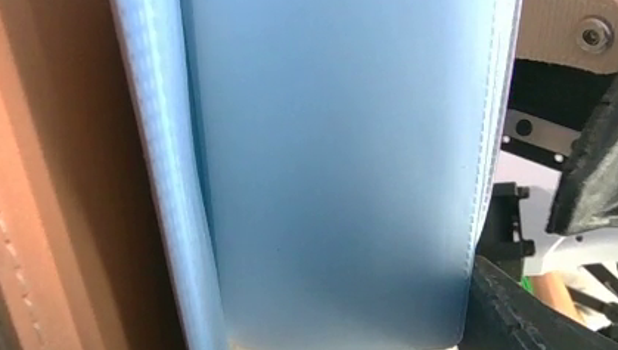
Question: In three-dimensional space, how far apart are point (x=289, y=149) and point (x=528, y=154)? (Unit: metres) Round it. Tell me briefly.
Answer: The actual distance between point (x=289, y=149) and point (x=528, y=154) is close to 0.15 metres.

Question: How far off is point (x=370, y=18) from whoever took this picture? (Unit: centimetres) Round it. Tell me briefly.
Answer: Seen from the camera, point (x=370, y=18) lies at a depth of 9 centimetres.

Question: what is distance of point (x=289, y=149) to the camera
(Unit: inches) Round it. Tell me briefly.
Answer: Relative to the camera, point (x=289, y=149) sits at a depth of 4 inches.

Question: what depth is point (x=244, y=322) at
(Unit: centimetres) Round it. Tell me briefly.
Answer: The range from the camera to point (x=244, y=322) is 11 centimetres.

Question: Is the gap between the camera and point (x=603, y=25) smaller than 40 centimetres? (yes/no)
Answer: yes

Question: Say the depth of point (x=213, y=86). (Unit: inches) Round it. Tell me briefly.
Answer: The distance from the camera to point (x=213, y=86) is 4 inches.

